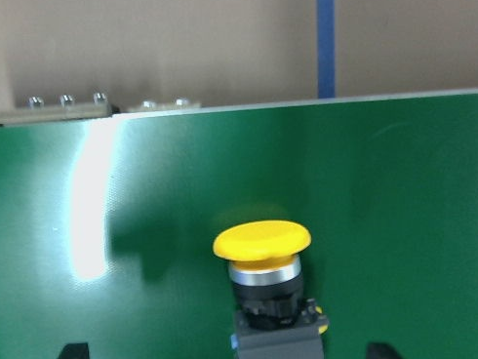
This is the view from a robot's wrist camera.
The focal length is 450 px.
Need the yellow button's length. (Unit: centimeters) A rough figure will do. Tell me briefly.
4 cm, roughly.
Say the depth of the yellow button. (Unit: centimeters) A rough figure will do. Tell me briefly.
20 cm from the camera.
